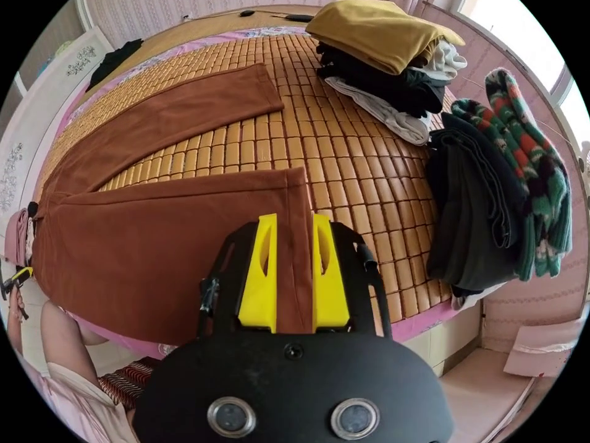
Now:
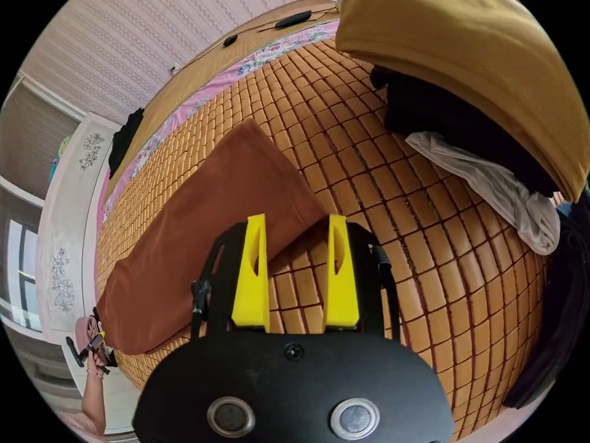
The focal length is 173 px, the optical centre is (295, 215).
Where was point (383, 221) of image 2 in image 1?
[299, 100]
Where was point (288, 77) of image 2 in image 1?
[277, 46]
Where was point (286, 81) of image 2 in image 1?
[274, 47]
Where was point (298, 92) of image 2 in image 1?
[278, 53]
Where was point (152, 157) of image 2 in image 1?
[150, 69]
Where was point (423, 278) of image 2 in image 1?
[315, 123]
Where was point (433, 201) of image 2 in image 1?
[329, 100]
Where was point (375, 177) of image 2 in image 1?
[302, 87]
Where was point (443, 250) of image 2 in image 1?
[329, 116]
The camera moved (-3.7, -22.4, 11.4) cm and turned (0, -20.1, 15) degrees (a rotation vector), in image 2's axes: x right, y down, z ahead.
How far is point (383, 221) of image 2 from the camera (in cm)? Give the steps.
Same point in image 1: (299, 100)
Lens distortion: too large to triangulate
Estimated depth ≈ 15.6 cm
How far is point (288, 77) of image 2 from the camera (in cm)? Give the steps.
Same point in image 1: (277, 46)
Lens distortion: too large to triangulate
Estimated depth ≈ 27.7 cm
